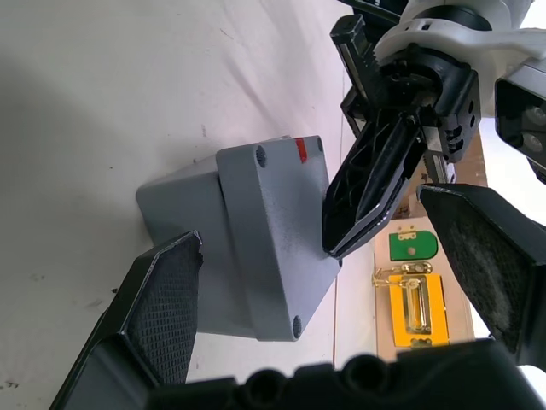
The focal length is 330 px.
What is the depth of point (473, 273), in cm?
7.8
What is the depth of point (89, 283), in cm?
10.3
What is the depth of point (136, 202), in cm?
12.2
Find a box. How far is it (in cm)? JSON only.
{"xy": [184, 221], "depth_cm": 11.3}
